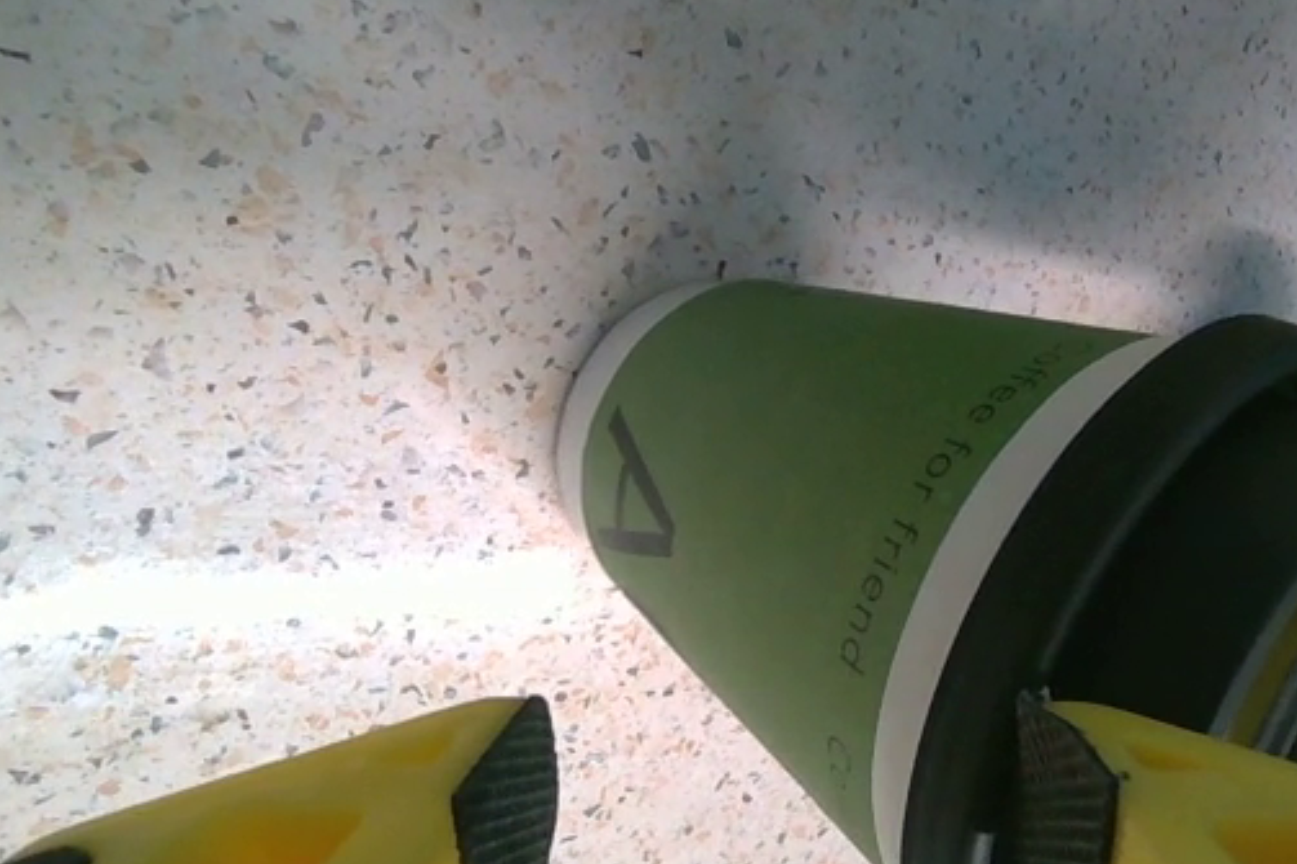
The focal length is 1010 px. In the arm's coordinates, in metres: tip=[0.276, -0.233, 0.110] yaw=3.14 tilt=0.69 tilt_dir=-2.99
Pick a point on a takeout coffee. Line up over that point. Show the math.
Takeout coffee: pixel (826, 511)
Going straight down, the gripper lands at: (408, 417)
Gap right in the picture ~ 0.023 m
Gap up in the picture ~ 0.008 m, after correcting for the viewing angle (in raw pixels, the point is below the landing spot)
Picture right, in the arm's axes = (cos(yaw), sin(yaw)) = (cos(3.14), sin(3.14)) = (-1.000, 0.002)
Picture up, in the arm's axes = (-sin(yaw), cos(yaw)) = (-0.002, -1.000)
Move = gap right * picture right + gap up * picture up = 0.023 * (-1.000, 0.002) + 0.008 * (-0.002, -1.000) = (-0.023, -0.008) m
Goal = tip + move = (0.276, -0.233) + (-0.023, -0.008) = (0.253, -0.241) m
Length of the move = sqrt((-0.023)**2 + (-0.008)**2) = 0.024 m
Lined up before moving (within 0.02 m)? 0.024 >= 0.02, so no
